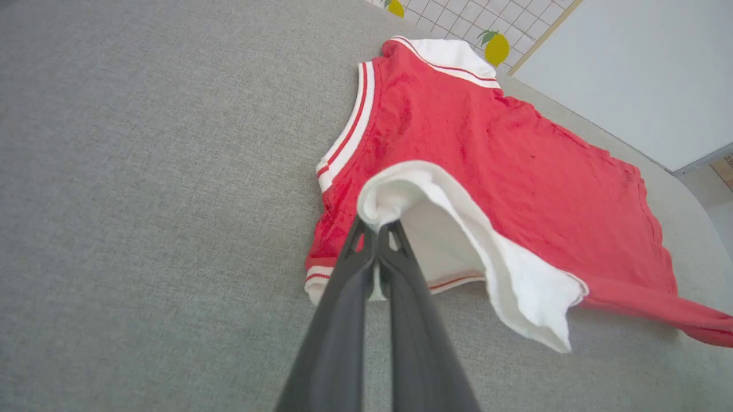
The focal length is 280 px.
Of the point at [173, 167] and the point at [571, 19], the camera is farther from the point at [571, 19].
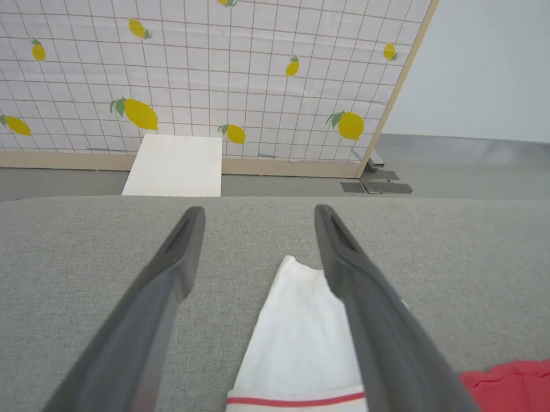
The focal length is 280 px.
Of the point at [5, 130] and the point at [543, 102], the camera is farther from the point at [543, 102].
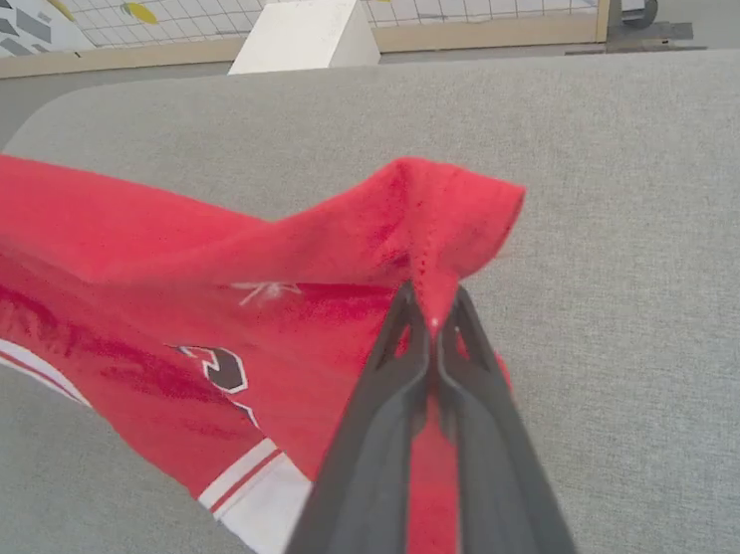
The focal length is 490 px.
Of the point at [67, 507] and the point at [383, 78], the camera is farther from the point at [383, 78].
